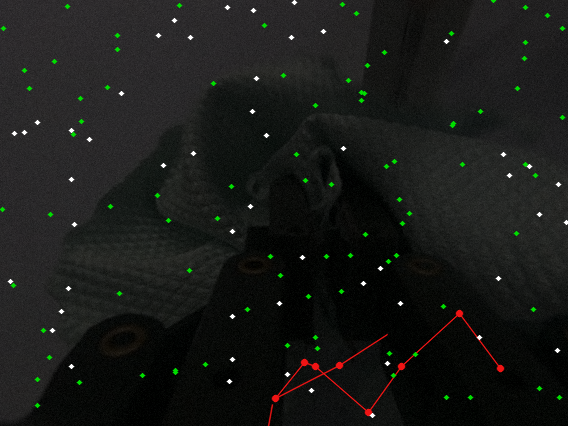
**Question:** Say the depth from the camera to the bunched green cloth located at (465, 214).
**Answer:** Roughly 4.1 in.

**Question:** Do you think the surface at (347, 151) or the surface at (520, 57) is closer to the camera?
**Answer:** The surface at (347, 151) sits closer.

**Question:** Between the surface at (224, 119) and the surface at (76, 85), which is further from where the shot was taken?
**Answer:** The surface at (76, 85) lies farther out.

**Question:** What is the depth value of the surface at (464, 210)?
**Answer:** I'd estimate 4.2 in.

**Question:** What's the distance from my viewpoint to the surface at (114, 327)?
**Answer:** 2.6 in, roughly.

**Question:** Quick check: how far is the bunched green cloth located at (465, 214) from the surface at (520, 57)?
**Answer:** About 7.7 in apart.

